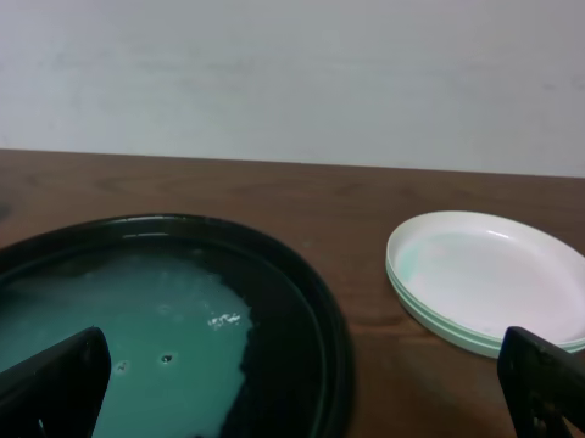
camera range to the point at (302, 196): 21 inches
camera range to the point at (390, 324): 13 inches
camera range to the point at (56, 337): 12 inches
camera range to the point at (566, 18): 19 inches
